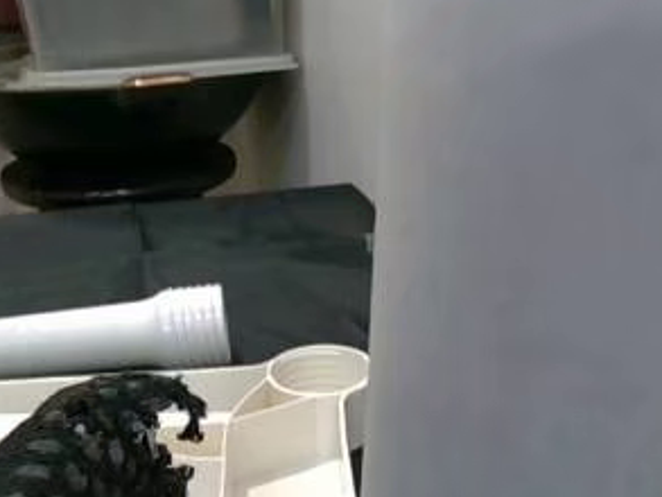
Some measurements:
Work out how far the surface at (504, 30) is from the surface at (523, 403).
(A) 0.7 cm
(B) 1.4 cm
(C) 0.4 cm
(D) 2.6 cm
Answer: D
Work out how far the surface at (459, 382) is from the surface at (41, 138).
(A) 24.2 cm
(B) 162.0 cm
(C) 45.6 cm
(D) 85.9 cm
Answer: D
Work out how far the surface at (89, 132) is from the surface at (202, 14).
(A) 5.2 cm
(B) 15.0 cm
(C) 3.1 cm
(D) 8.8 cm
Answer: B
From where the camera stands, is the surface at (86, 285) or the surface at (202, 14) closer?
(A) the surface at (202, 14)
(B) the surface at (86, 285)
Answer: B
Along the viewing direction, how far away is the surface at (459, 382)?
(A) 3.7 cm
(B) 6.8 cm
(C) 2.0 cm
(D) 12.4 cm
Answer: B
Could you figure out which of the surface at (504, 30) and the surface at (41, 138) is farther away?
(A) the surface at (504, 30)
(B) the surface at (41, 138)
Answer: B
